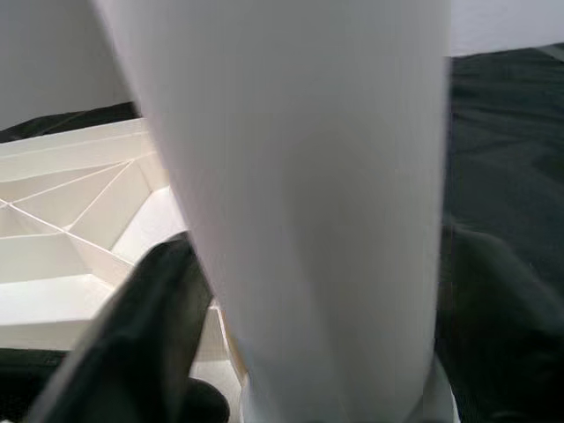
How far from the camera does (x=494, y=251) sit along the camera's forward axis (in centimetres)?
6.5

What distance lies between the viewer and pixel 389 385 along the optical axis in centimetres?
6.2

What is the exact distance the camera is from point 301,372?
61 mm

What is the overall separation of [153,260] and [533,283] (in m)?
0.07

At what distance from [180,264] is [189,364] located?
18mm

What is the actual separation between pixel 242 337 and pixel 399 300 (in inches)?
1.10

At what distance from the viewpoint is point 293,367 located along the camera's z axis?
61mm

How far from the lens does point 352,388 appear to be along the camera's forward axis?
0.06 meters

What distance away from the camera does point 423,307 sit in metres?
0.06

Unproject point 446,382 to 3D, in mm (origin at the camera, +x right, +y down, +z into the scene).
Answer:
(30, 33, 66)

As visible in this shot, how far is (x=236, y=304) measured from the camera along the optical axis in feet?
0.20

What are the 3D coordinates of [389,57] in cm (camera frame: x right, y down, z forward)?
(1.4, -1.9, 4.7)

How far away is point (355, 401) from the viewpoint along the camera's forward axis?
62 millimetres

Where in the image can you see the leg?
(300,176)
